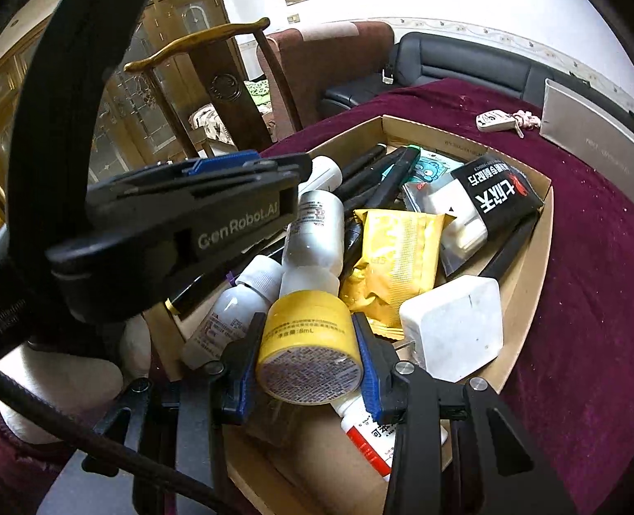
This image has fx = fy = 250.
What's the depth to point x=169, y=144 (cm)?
224.2
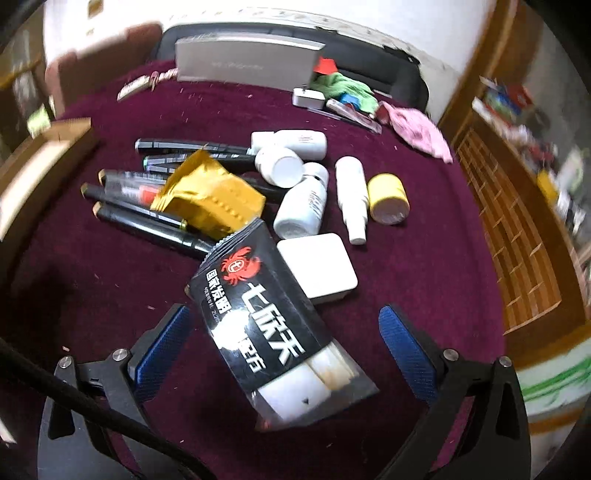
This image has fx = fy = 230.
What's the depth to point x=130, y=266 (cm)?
15.0
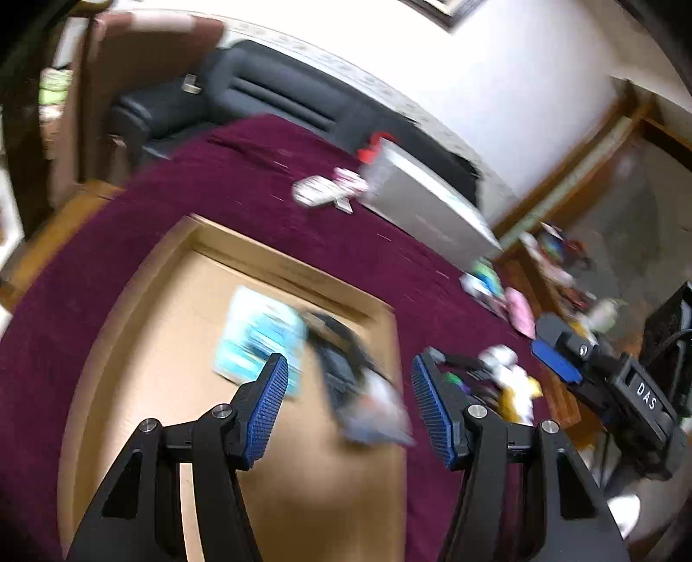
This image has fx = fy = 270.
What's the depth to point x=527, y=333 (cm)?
57.4
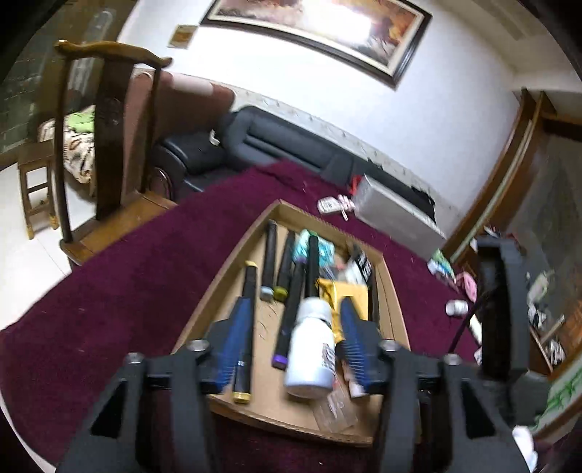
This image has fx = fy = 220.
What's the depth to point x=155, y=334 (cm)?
13.3
